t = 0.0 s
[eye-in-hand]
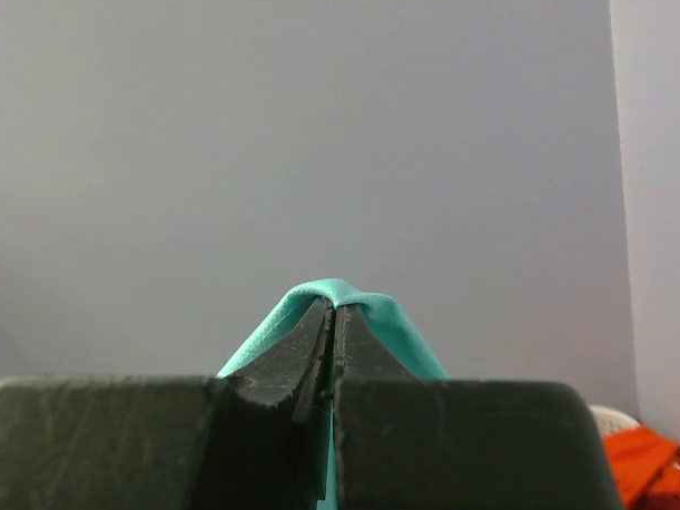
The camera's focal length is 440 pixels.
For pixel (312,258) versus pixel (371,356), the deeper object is pixel (312,258).
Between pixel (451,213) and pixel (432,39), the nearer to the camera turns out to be pixel (432,39).
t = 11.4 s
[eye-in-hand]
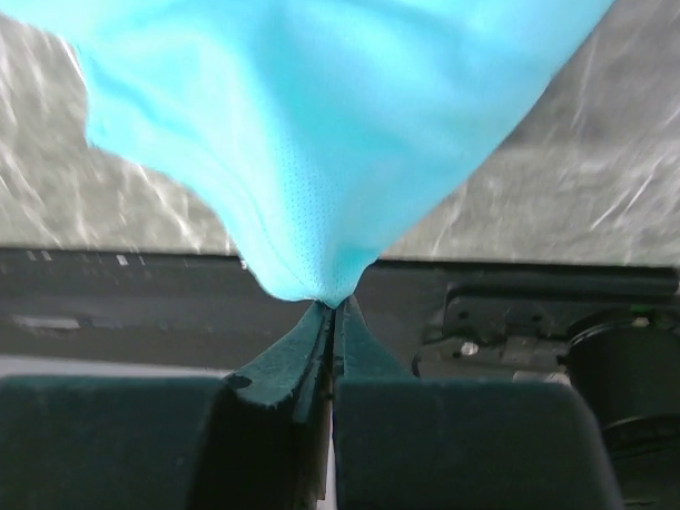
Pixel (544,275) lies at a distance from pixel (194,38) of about 20.0 centimetres.
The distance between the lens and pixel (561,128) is 17.5 centimetres.
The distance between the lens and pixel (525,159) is 18.7 centimetres.
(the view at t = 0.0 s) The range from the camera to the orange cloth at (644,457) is 60.8 centimetres.
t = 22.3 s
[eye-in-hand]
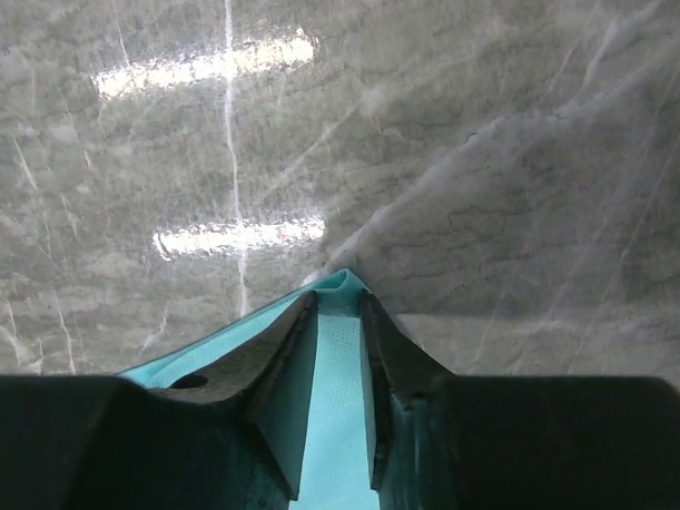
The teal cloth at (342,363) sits 16.6 centimetres from the camera.
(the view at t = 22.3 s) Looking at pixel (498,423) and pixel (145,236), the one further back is pixel (145,236).
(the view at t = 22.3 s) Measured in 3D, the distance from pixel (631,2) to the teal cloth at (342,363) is 13.9 centimetres.
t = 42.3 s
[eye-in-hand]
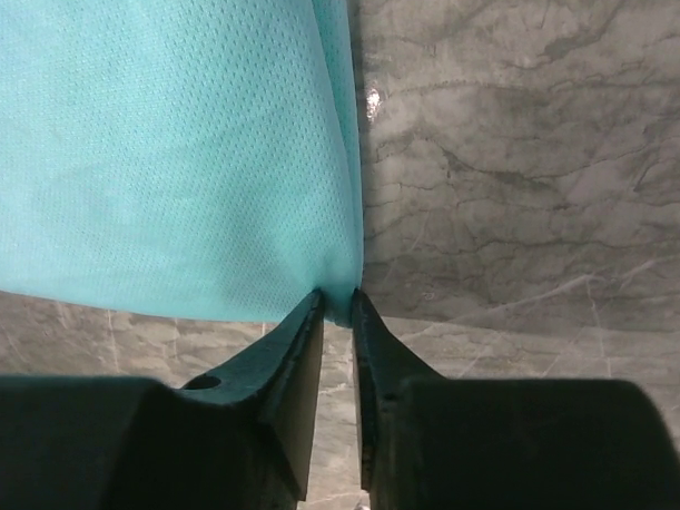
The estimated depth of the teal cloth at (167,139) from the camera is 11.7 centimetres.
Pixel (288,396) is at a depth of 7.9 centimetres.
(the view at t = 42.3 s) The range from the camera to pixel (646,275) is 11.0 centimetres.
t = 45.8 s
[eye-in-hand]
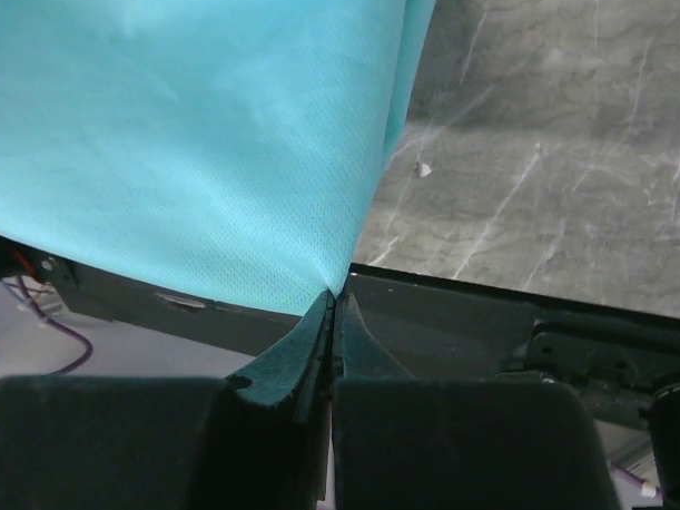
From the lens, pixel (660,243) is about 21.0 centimetres away.
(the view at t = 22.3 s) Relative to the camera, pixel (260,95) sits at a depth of 12.6 centimetres.
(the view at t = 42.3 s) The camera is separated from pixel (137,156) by 12.4 centimetres.
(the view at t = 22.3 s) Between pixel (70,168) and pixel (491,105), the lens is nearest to pixel (491,105).
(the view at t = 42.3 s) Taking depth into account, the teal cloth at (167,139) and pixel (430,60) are 7.1 centimetres apart.
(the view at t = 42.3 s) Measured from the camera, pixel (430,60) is 9.5 centimetres away.
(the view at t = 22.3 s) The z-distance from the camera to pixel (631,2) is 10.1 centimetres.
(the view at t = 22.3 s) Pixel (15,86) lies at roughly 13.7 centimetres from the camera.
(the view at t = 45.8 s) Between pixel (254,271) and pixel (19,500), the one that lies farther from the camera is pixel (254,271).
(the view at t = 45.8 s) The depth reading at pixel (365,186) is 13.8 centimetres.
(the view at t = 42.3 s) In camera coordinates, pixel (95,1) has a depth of 9.9 centimetres.
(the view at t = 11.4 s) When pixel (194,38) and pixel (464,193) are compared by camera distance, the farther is pixel (464,193).
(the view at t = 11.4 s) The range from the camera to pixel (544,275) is 23.1 centimetres.
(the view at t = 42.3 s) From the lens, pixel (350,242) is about 12.6 centimetres away.
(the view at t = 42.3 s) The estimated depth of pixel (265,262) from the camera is 13.9 centimetres.
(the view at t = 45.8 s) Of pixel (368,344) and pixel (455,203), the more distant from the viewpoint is pixel (455,203).
